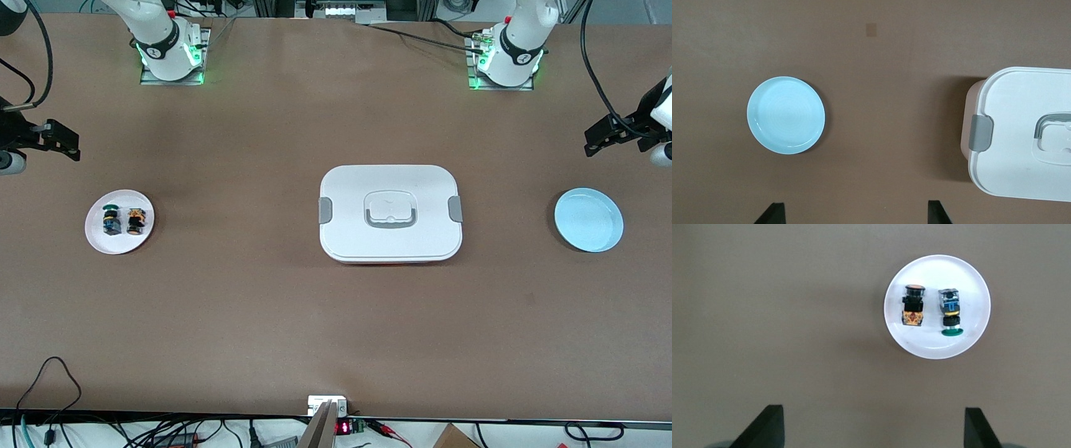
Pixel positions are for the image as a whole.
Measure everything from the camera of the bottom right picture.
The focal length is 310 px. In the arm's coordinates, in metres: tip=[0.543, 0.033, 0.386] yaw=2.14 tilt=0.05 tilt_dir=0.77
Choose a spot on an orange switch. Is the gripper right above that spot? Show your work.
Orange switch: at (913, 307)
Spot straight below the gripper: (886, 301)
Offset right in the picture ≈ 0.045 m
Offset up in the picture ≈ -0.008 m
Picture right, in the arm's axes = (cos(yaw), sin(yaw)) = (cos(2.14), sin(2.14)) = (-0.539, 0.842)
Picture up, in the arm's axes = (-sin(yaw), cos(yaw)) = (-0.842, -0.539)
Move = offset right * picture right + offset up * picture up = 0.045 * (-0.539, 0.842) + (-0.008) * (-0.842, -0.539) = (-0.018, 0.042) m
Goal = tip + move = (0.543, 0.033) + (-0.018, 0.042) = (0.525, 0.075) m
Length of the move = sqrt((-0.018)^2 + 0.042^2) = 0.046 m
Lined up (within 0.02 m)? 0.046 >= 0.02, so no
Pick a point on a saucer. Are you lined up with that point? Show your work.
Saucer: at (975, 280)
Spot straight below the gripper: (886, 301)
Offset right in the picture ≈ 0.154 m
Offset up in the picture ≈ 0.033 m
Picture right, in the arm's axes = (cos(yaw), sin(yaw)) = (cos(2.14), sin(2.14)) = (-0.539, 0.842)
Picture up, in the arm's axes = (-sin(yaw), cos(yaw)) = (-0.842, -0.539)
Move = offset right * picture right + offset up * picture up = 0.154 * (-0.539, 0.842) + 0.033 * (-0.842, -0.539) = (-0.111, 0.112) m
Goal = tip + move = (0.543, 0.033) + (-0.111, 0.112) = (0.432, 0.145) m
Length of the move = sqrt((-0.111)^2 + 0.112^2) = 0.158 m
Lined up (within 0.02 m)? 0.158 >= 0.02, so no
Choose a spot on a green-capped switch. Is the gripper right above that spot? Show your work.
Green-capped switch: at (950, 313)
Spot straight below the gripper: (886, 301)
Offset right in the picture ≈ 0.107 m
Offset up in the picture ≈ -0.019 m
Picture right, in the arm's axes = (cos(yaw), sin(yaw)) = (cos(2.14), sin(2.14)) = (-0.539, 0.842)
Picture up, in the arm's axes = (-sin(yaw), cos(yaw)) = (-0.842, -0.539)
Move = offset right * picture right + offset up * picture up = 0.107 * (-0.539, 0.842) + (-0.019) * (-0.842, -0.539) = (-0.042, 0.100) m
Goal = tip + move = (0.543, 0.033) + (-0.042, 0.100) = (0.501, 0.133) m
Length of the move = sqrt((-0.042)^2 + 0.100^2) = 0.108 m
Lined up (within 0.02 m)? 0.108 >= 0.02, so no
